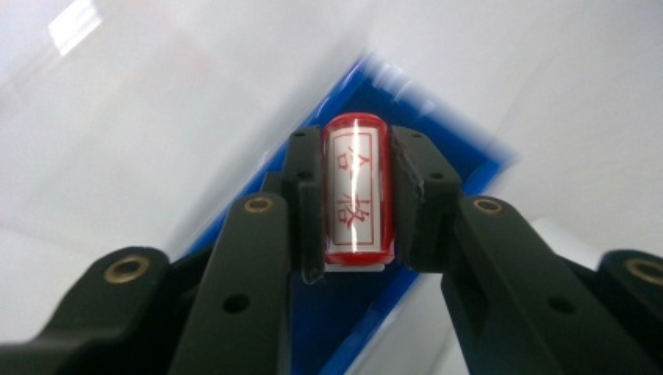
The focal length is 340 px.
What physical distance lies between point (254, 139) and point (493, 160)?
0.376ft

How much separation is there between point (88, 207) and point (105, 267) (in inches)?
5.48

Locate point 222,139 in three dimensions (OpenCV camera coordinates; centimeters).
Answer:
(-5.7, -2.5, 17.6)

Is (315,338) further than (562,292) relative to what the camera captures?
Yes

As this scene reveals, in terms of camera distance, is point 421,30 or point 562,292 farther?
point 421,30

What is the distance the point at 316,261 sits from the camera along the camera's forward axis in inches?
3.58

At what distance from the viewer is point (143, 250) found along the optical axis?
6.7cm

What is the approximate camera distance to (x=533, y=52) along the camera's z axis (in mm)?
176

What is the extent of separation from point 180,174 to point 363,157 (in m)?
0.111

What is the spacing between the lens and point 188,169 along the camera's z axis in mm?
174

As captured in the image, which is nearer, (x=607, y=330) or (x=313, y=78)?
(x=607, y=330)

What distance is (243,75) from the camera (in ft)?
0.606

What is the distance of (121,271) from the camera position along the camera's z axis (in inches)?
2.42

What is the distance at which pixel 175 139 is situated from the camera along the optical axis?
0.585 ft

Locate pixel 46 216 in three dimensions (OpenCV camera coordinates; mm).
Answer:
(-147, 15, 173)

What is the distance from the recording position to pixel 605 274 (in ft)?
0.208

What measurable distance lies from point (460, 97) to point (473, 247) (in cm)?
12.2

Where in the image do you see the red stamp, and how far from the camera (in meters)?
(355, 191), 0.103 meters
